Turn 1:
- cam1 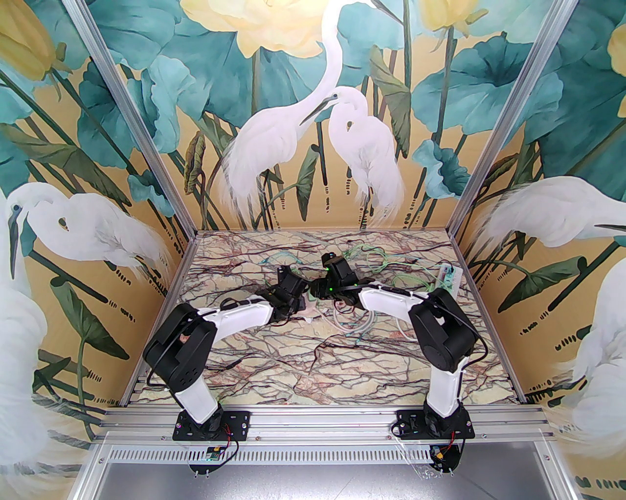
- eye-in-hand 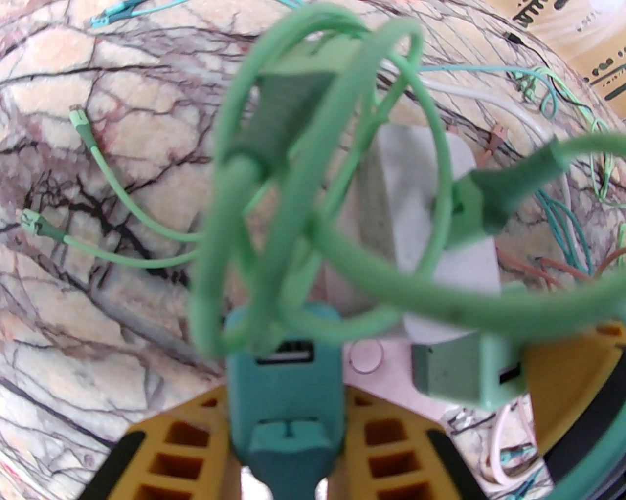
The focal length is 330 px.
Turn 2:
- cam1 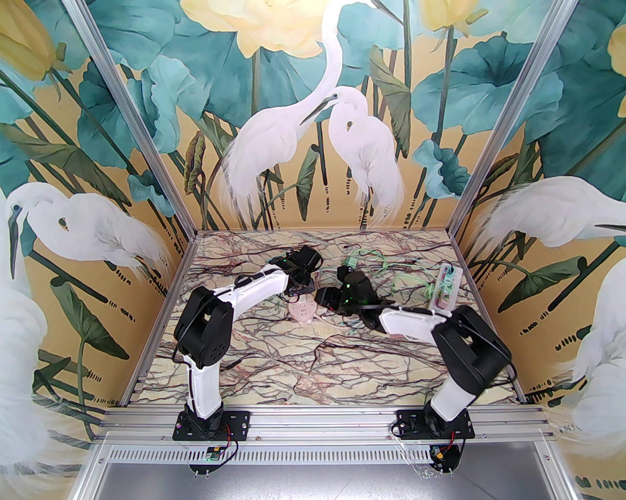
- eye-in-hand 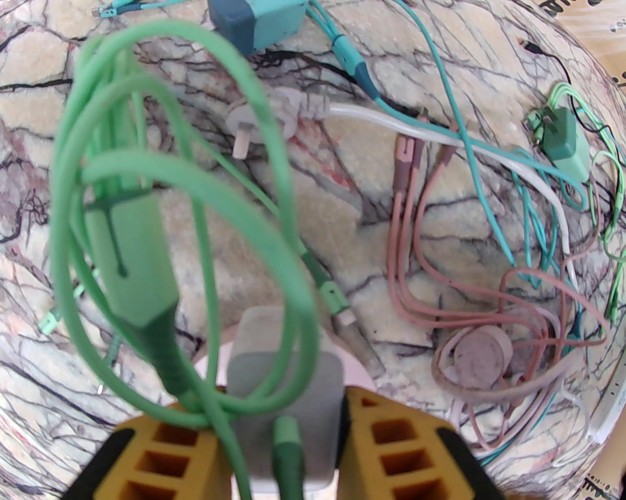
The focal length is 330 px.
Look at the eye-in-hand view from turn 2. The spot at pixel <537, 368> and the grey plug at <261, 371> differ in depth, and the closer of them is the grey plug at <261, 371>.
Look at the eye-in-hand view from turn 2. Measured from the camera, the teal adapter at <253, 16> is 12.2 cm away.
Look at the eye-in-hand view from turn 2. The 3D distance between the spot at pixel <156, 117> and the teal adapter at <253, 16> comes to 7.4 cm.
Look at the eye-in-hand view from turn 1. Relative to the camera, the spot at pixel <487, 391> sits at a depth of 7.3 cm.
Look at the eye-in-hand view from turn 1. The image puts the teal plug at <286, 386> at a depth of 6.4 cm.
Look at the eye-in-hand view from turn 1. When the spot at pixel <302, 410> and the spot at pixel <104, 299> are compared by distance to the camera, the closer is the spot at pixel <302, 410>.
